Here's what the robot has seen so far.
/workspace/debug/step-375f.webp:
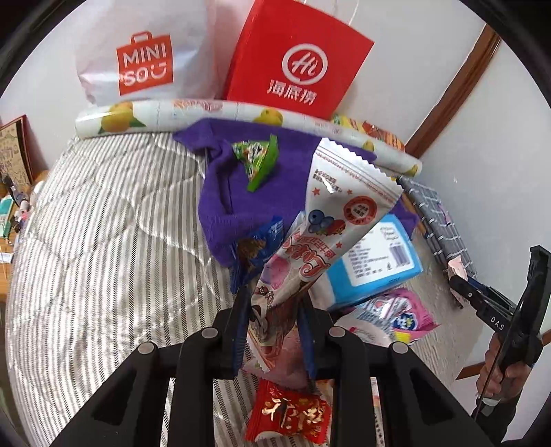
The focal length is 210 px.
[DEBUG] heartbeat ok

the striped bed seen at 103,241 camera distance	162 millimetres
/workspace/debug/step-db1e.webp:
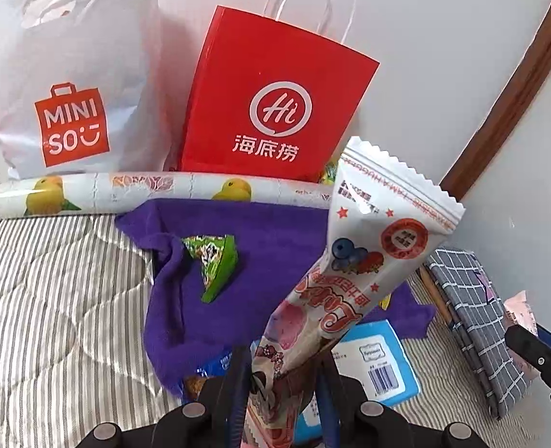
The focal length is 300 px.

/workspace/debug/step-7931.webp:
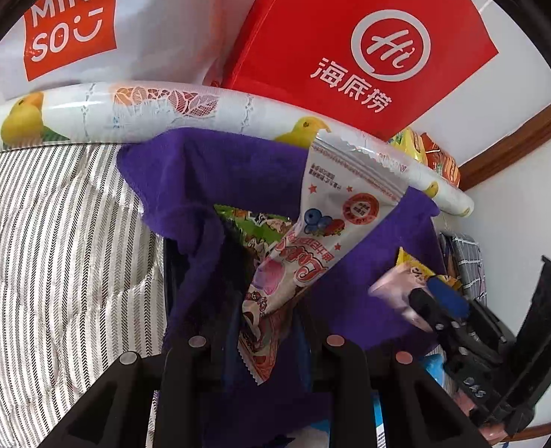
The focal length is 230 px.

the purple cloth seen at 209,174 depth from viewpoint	166 millimetres
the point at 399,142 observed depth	312 millimetres
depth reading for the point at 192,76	171 millimetres
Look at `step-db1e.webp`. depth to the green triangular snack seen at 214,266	289 millimetres
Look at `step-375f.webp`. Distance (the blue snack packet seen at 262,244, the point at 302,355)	98 millimetres
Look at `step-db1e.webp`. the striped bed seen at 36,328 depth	204 millimetres
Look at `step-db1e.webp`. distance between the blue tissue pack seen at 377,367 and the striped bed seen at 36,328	333 millimetres
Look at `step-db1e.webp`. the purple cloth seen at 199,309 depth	284 millimetres
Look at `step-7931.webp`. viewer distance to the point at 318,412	107 millimetres
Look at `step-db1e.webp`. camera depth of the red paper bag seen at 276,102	372 millimetres
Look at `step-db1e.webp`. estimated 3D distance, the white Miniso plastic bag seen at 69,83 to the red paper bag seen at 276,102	257 millimetres
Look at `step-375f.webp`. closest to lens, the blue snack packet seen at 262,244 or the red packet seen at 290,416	the red packet
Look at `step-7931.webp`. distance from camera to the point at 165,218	115 millimetres
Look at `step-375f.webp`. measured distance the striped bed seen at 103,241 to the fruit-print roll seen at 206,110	232 millimetres
